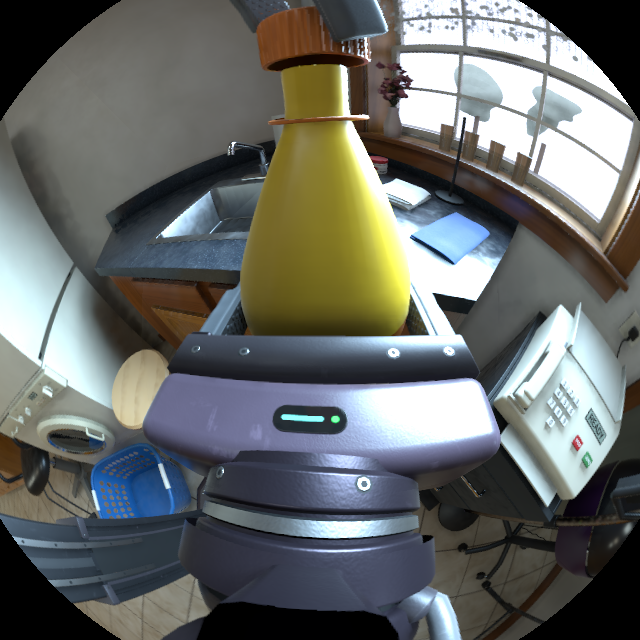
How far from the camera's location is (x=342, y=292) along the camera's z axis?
0.09 m

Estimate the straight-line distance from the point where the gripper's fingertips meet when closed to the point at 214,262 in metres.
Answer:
0.35

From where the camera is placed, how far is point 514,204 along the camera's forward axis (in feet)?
1.36

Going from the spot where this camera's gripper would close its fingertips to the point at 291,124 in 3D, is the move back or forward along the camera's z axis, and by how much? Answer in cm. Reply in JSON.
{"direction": "back", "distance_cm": 9.4}

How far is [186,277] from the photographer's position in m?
0.45

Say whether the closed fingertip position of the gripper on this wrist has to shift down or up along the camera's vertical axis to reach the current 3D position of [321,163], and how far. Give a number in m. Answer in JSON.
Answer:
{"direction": "up", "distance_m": 0.030}

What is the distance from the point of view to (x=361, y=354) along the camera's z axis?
7.2 cm

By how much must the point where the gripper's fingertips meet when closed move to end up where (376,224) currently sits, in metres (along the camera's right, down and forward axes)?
(0.017, -0.008, -0.079)

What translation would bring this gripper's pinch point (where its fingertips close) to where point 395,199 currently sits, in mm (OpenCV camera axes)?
(186, -276, 337)

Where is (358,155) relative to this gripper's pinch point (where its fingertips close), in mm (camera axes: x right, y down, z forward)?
(10, -36, -88)

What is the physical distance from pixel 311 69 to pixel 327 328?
10.8cm

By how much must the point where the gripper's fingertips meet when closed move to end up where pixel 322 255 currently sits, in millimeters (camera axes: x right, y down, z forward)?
(-5, 5, -77)

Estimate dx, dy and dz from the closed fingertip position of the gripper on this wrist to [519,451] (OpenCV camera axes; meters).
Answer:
(0.377, 0.282, 0.100)

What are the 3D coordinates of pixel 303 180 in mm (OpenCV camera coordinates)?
(-6, -53, 75)

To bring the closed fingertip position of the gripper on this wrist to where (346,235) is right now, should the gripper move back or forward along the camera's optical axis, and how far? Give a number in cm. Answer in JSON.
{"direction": "back", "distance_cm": 8.0}

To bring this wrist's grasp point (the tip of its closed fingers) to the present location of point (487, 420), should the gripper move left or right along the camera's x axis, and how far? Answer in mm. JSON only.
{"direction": "right", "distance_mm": 41}

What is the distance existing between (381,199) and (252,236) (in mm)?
58

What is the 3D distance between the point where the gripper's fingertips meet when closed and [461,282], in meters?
0.30

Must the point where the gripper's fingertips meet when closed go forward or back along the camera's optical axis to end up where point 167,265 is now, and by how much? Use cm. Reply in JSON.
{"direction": "forward", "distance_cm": 27.5}

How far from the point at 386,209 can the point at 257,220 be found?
56 mm
